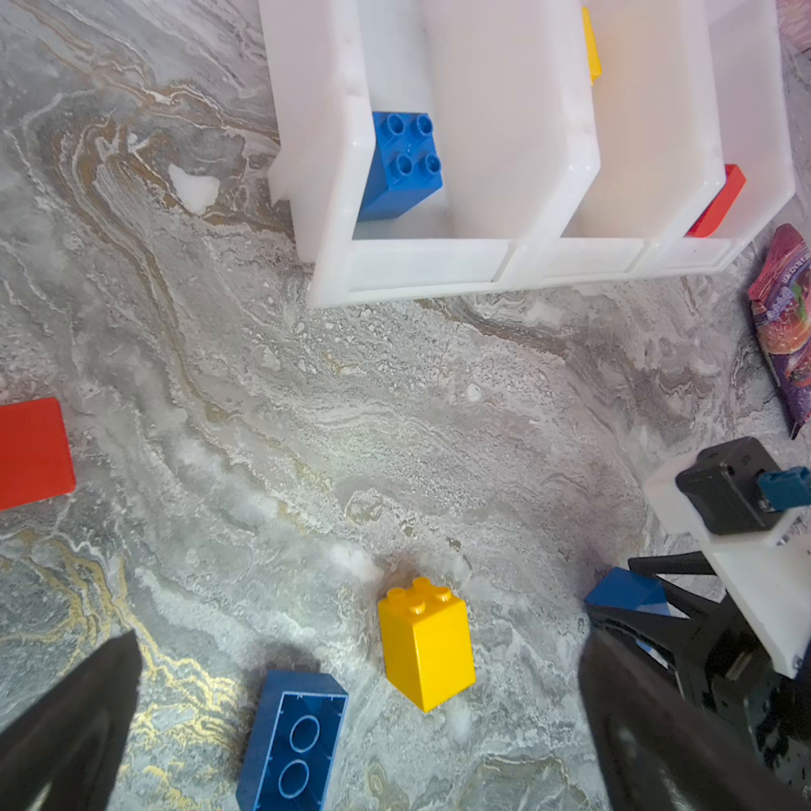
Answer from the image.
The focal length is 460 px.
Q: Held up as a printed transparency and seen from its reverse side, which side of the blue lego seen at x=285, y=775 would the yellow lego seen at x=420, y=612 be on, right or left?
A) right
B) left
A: B
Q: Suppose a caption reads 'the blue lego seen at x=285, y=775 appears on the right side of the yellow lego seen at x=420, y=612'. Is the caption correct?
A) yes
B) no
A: B
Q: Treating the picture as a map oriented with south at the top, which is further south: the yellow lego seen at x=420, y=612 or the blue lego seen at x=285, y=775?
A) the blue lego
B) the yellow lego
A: B
